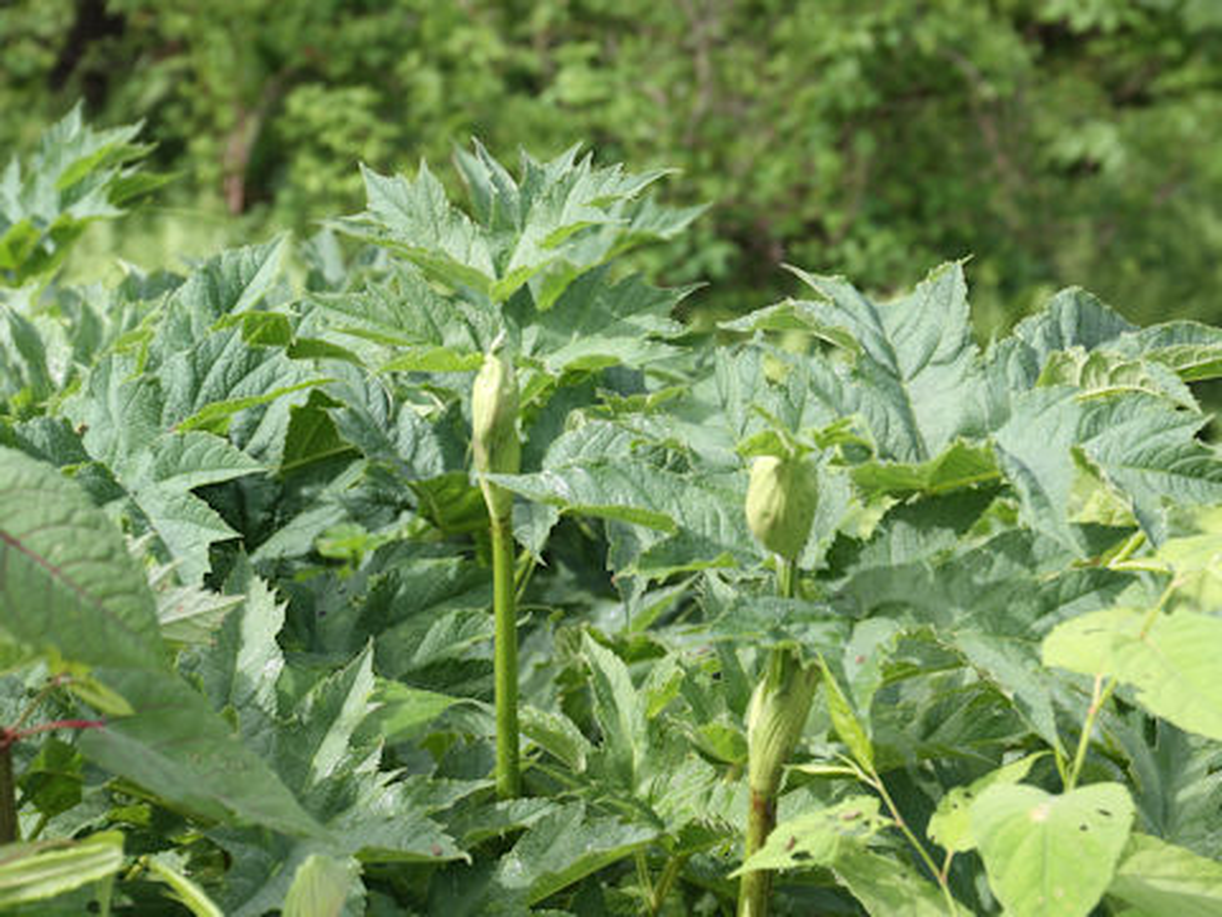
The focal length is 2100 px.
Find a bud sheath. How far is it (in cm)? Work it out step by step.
Location: (782, 503)
Opposite edges: (782, 459), (782, 556)
Apparent span = 556 - 459 = 97 px
Physical span ≈ 6.2 cm
Depth = focal length · physical span / apparent span = 2100 · 6.2 / 97 = 134.2 cm
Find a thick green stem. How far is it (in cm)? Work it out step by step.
Location: (505, 658)
Opposite edges: (502, 518), (510, 798)
Apparent span = √((510 - 502)² + (798 - 518)²) = 280 px
Physical span ≈ 20.1 cm
Depth = focal length · physical span / apparent span = 2100 · 20.1 / 280 = 150.8 cm
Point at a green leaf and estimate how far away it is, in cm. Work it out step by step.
Location: (512, 222)
Opposite edges: (344, 227), (693, 215)
Apparent span = √((693 - 344)² + (227 - 215)²) = 349 px
Physical span ≈ 29.2 cm
Depth = focal length · physical span / apparent span = 2100 · 29.2 / 349 = 175.7 cm
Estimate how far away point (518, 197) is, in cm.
177.5
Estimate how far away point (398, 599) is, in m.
1.669
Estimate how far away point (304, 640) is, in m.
1.662
